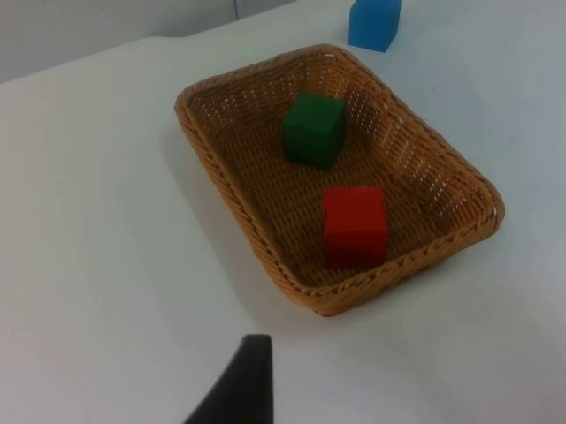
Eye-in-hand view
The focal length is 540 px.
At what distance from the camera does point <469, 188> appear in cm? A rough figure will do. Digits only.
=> 45
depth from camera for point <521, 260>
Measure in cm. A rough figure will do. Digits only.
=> 47
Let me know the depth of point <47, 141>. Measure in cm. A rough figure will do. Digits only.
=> 60
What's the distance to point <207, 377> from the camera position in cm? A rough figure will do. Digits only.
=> 42
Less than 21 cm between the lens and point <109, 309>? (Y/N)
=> N
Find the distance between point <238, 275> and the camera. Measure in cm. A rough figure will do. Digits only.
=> 47
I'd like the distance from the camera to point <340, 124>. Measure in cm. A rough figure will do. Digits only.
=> 52
